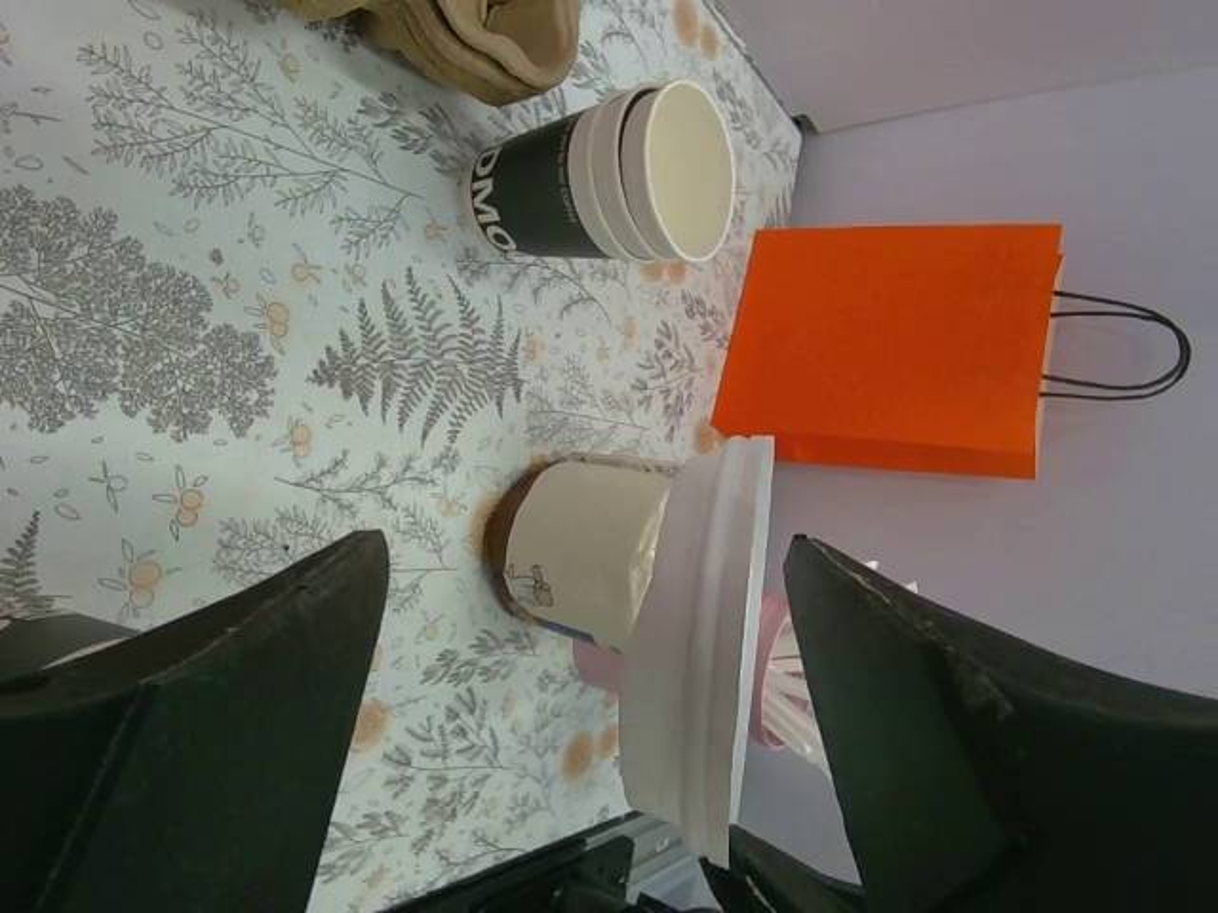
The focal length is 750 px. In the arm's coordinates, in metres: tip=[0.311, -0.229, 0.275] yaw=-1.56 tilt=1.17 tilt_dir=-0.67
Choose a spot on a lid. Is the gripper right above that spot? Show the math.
Lid: pixel (697, 647)
Where the gripper would land: (61, 474)
Gap right in the picture ≈ 0.006 m
Gap up in the picture ≈ -0.017 m
Picture right, in the arm's axes = (cos(yaw), sin(yaw)) = (cos(-1.56), sin(-1.56)) = (0.011, -1.000)
Picture up, in the arm's axes = (-sin(yaw), cos(yaw)) = (1.000, 0.011)
Move = gap right × picture right + gap up × picture up = 0.006 × (0.011, -1.000) + (-0.017) × (1.000, 0.011) = (-0.017, -0.006) m
Goal = tip + move = (0.311, -0.229) + (-0.017, -0.006) = (0.294, -0.235) m
Length of the move = √((-0.017)² + (-0.006)²) = 0.018 m
Lined up (within 0.02 m)? 0.018 < 0.02, so yes
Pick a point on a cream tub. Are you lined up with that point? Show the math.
Cream tub: pixel (581, 544)
Where the gripper would land: (61, 474)
Gap right in the picture ≈ 0.233 m
Gap up in the picture ≈ -0.056 m
Picture right, in the arm's axes = (cos(yaw), sin(yaw)) = (cos(-1.56), sin(-1.56)) = (0.011, -1.000)
Picture up, in the arm's axes = (-sin(yaw), cos(yaw)) = (1.000, 0.011)
Move = gap right × picture right + gap up × picture up = 0.233 × (0.011, -1.000) + (-0.056) × (1.000, 0.011) = (-0.053, -0.234) m
Goal = tip + move = (0.311, -0.229) + (-0.053, -0.234) = (0.258, -0.463) m
Length of the move = √((-0.053)² + (-0.234)²) = 0.240 m
Lined up (within 0.02 m)? 0.240 ≥ 0.02, so no
